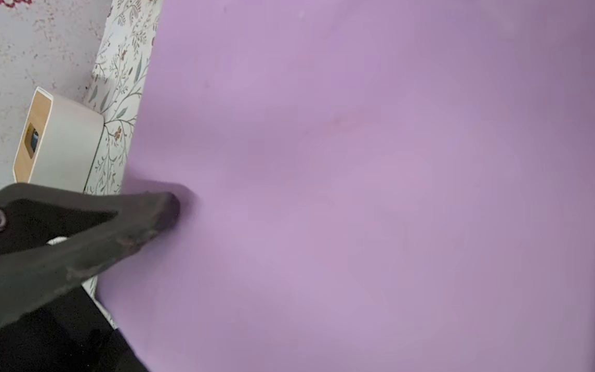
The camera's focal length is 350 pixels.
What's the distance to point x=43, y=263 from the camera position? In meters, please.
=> 0.073 meters
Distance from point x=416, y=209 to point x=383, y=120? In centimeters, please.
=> 1.3 centimeters
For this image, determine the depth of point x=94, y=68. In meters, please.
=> 0.469 meters
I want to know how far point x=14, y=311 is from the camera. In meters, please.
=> 0.073 meters
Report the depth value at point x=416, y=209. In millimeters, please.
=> 46 millimeters
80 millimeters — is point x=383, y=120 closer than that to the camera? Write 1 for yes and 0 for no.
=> 1
